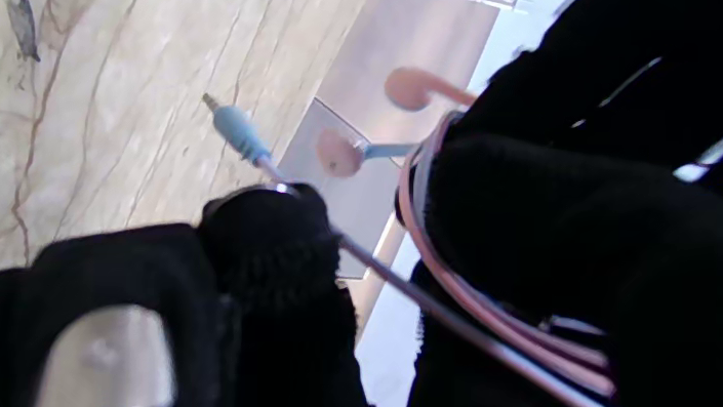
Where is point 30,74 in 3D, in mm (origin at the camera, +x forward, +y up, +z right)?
(164, 41, -105)

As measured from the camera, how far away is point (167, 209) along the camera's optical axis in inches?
12.30

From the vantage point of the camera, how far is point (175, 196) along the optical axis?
1.041ft

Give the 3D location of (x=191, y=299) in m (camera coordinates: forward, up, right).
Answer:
(0.059, -0.010, -0.018)

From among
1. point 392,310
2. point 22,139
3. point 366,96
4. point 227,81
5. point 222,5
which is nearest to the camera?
point 22,139

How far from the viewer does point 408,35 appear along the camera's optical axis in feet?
2.10

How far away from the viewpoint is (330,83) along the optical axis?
0.60 meters

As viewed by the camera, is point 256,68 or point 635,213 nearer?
point 635,213

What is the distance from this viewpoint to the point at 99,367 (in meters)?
0.05

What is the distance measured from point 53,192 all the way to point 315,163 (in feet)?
1.18

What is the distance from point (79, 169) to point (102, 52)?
0.158 ft

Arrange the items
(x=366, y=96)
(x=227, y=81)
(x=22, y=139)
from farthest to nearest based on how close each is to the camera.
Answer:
(x=366, y=96), (x=227, y=81), (x=22, y=139)

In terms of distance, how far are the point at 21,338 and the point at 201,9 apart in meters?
0.23

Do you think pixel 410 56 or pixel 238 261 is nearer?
pixel 238 261

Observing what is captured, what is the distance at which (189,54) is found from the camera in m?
0.26

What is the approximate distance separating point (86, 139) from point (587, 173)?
7.53 inches

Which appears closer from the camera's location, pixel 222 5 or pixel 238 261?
pixel 238 261

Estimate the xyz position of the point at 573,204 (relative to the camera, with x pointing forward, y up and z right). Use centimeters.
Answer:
(7.4, 0.0, 2.6)

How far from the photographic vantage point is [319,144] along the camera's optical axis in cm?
56.0

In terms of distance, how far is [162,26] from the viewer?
228mm

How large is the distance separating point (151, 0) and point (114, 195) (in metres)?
0.09

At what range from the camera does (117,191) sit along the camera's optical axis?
0.25 m

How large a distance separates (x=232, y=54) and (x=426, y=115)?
1.043 ft
